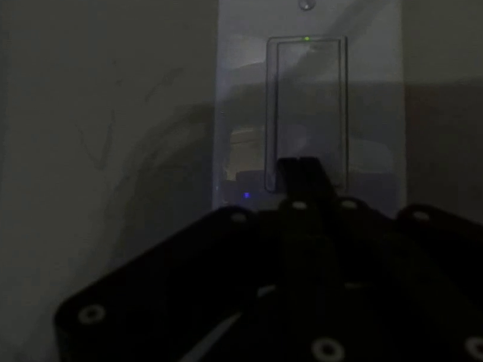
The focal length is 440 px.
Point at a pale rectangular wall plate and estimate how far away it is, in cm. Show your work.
Position in the image: (311, 92)
Edges: (216, 94), (403, 94)
Size in pixels = 403 - 216 = 187 px
Real size ≈ 7.9 cm
Distance from the camera = focal length × real size / size in pixels = 440 × 7.9 / 187 = 18.6 cm
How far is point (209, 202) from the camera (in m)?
0.191
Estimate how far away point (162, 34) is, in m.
0.206
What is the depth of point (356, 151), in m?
0.180
